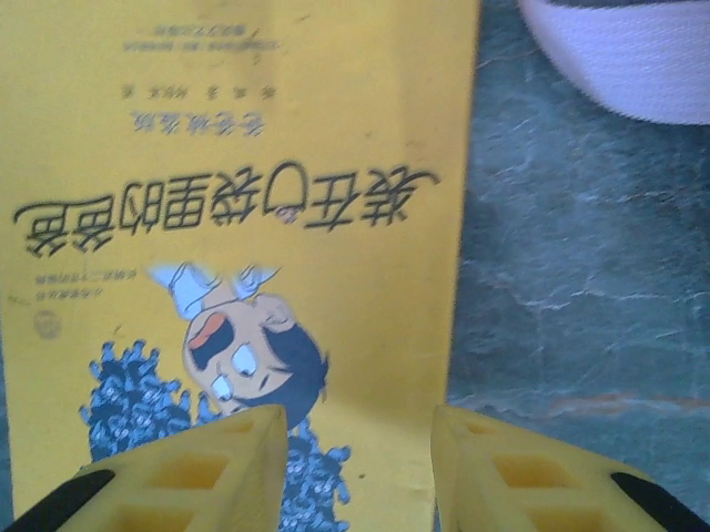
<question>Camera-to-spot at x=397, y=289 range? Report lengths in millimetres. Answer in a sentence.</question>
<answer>It's 117mm away.</answer>
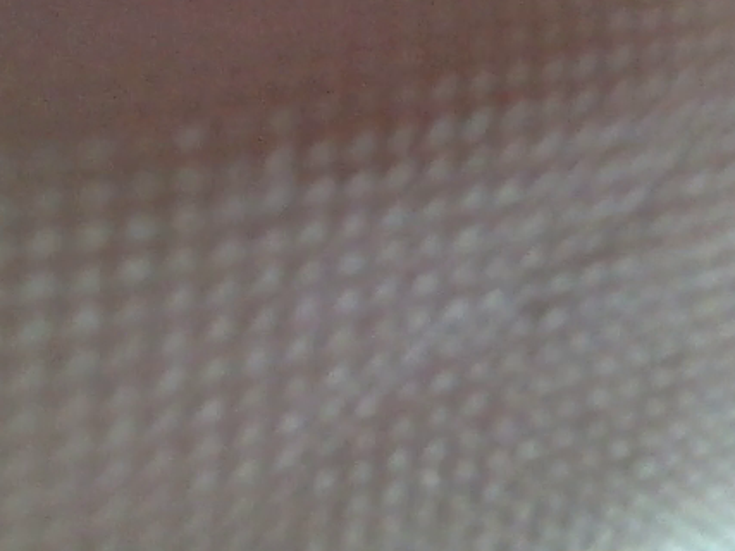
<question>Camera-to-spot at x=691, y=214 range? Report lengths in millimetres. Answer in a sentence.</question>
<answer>It's 51mm away.</answer>
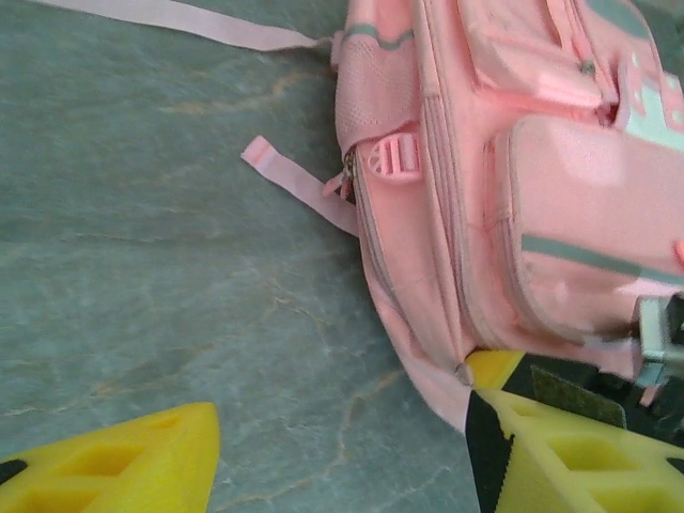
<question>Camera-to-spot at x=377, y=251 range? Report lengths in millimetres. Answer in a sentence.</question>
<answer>It's 277mm away.</answer>
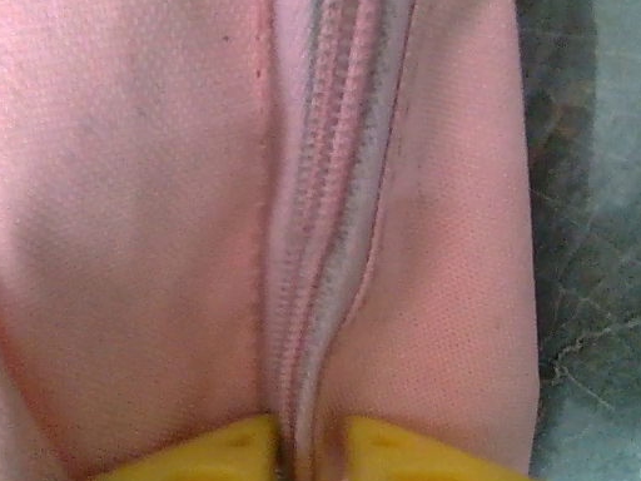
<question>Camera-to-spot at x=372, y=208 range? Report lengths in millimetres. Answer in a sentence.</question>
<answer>It's 76mm away.</answer>
